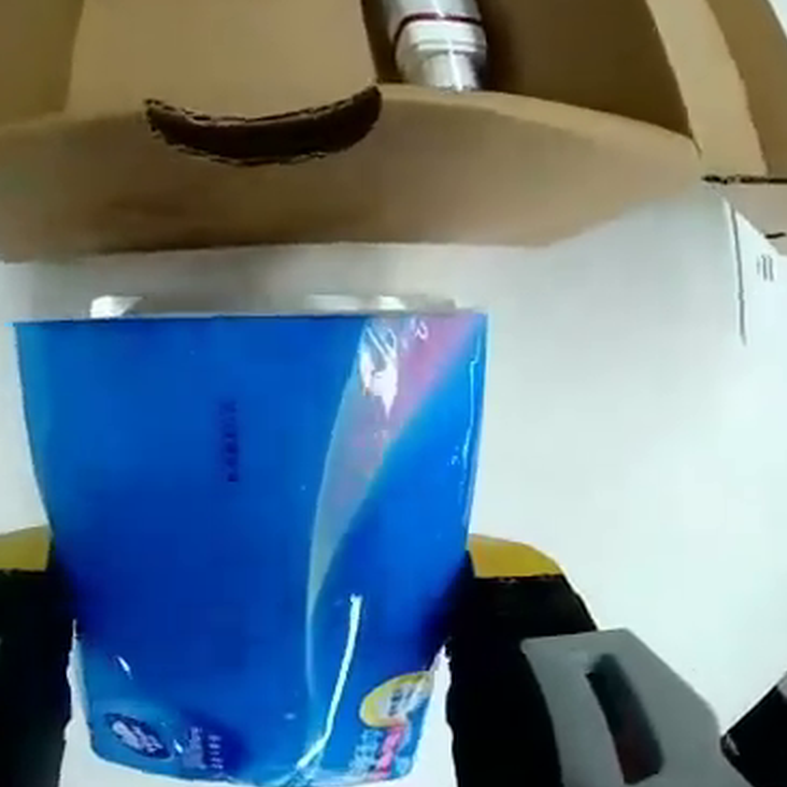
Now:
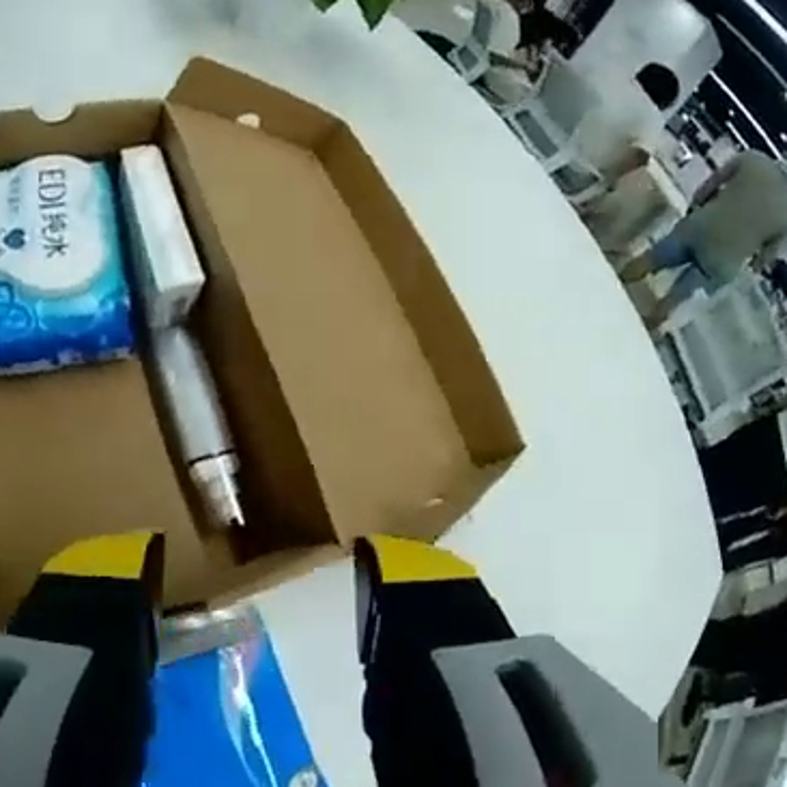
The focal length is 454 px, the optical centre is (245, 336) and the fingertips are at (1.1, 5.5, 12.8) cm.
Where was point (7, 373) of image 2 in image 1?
out of view
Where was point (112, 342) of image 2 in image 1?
out of view
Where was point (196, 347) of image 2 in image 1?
out of view
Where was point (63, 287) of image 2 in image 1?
out of view
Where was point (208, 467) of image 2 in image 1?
[430, 32]
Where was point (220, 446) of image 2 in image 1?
[455, 9]
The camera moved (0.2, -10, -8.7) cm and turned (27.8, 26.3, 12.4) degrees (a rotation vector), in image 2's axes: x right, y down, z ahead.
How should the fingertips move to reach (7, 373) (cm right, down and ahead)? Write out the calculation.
Same point in image 1: out of view, so can't triangulate
Estimated depth: about 23.2 cm
Right of the camera: about -13.6 cm
Down from the camera: about 2.1 cm
Offset = (right, down, depth) - fingertips = (-13.6, 2.1, 23.2) - (1.1, 5.5, 12.8) = (-14.7, -3.4, 10.4) cm
Between the fingers? no
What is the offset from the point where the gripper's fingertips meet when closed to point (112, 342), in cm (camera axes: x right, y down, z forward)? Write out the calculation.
Same point in image 1: out of view, so can't triangulate
Estimated depth: about 24.3 cm
Right of the camera: about -7.3 cm
Down from the camera: about 0.4 cm
Offset = (right, down, depth) - fingertips = (-7.3, 0.4, 24.3) - (1.1, 5.5, 12.8) = (-8.4, -5.1, 11.5) cm
Between the fingers? no
